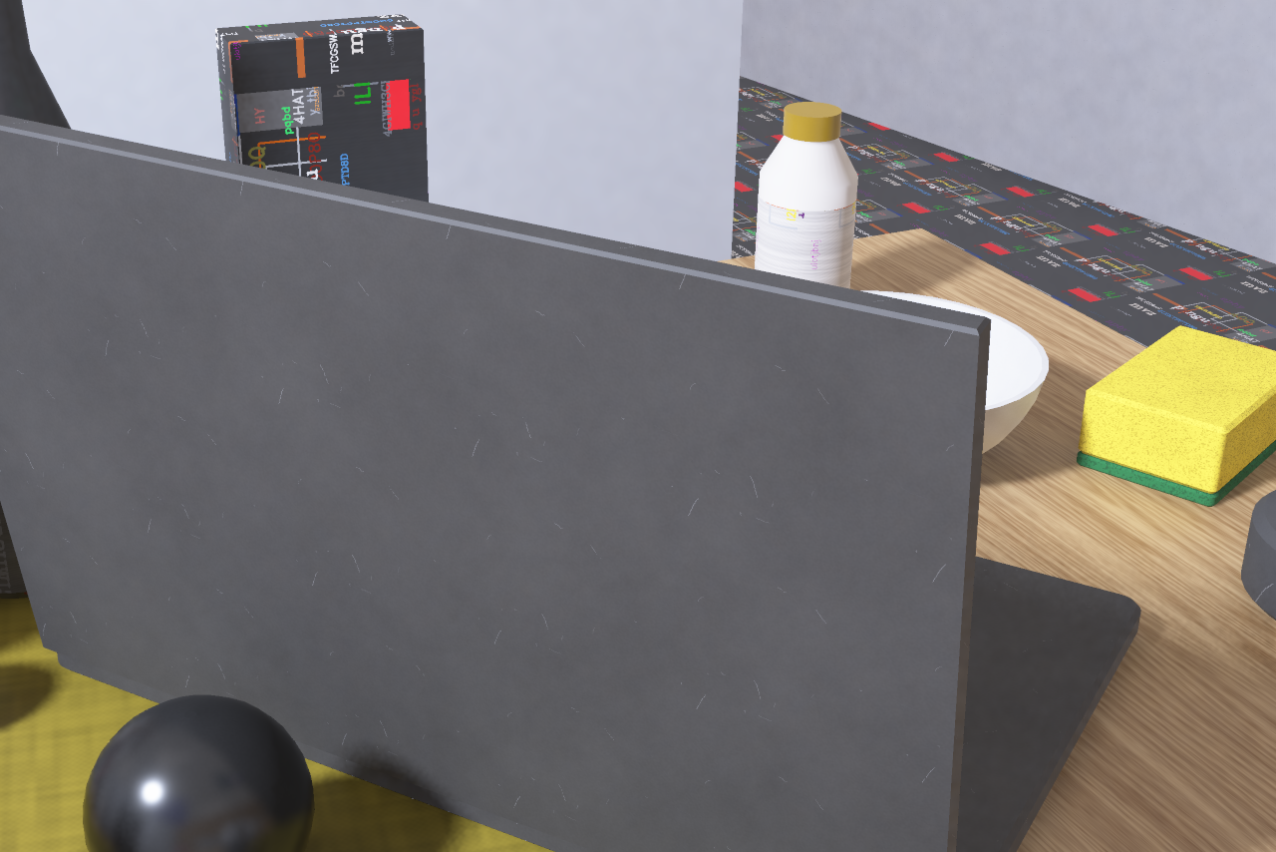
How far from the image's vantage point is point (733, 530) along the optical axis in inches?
18.24

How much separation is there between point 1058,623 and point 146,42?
70.6 cm

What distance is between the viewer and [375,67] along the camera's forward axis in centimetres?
88.2

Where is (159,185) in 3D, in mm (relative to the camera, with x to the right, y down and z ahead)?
(-133, -67, 502)

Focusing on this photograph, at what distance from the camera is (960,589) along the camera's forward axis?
43.7 cm

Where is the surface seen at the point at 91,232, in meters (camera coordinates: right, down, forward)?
(-0.159, -0.056, 0.526)

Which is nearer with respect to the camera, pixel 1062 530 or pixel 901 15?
pixel 1062 530

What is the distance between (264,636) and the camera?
1.925 ft

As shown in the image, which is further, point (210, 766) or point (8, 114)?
point (8, 114)

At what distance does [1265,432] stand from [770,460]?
1.506 feet

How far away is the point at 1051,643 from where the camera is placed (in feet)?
2.189

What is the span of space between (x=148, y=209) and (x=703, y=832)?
0.788ft

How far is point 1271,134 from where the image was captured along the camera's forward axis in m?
3.649

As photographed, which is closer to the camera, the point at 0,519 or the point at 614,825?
the point at 614,825

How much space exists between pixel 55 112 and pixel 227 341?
0.982 feet

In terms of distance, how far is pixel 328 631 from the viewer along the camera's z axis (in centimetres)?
56.9

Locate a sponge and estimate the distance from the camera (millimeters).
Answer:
[1183,416], 793 millimeters

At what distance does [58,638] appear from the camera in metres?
0.649
